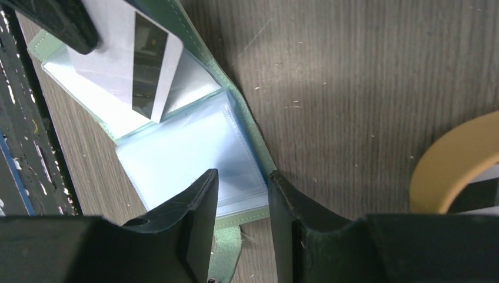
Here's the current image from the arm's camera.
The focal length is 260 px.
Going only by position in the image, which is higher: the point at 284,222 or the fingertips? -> the fingertips
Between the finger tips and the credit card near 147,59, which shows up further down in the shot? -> the finger tips
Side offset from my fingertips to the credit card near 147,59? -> 3.8 centimetres left
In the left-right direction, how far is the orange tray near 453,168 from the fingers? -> 7.6 centimetres right
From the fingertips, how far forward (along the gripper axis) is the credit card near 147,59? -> 1.2 centimetres
